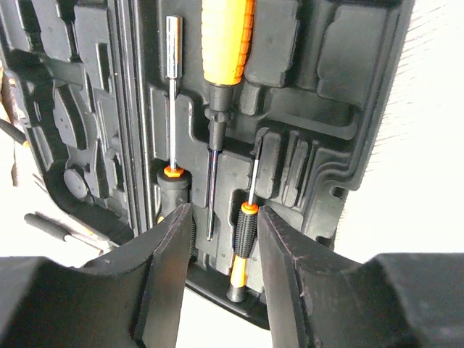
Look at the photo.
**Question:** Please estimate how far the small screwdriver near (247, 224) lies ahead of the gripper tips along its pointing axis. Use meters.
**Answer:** 0.015 m

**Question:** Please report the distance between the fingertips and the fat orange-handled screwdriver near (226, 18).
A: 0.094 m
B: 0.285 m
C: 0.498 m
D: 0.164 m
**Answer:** A

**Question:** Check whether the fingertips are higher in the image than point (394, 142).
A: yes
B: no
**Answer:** B

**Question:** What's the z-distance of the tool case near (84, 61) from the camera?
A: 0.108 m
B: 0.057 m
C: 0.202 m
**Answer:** C

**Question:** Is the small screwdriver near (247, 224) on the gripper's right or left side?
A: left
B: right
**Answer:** B

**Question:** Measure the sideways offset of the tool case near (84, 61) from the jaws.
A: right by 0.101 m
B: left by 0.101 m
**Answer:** B

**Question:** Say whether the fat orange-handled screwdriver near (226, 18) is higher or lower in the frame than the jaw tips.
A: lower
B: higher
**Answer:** B

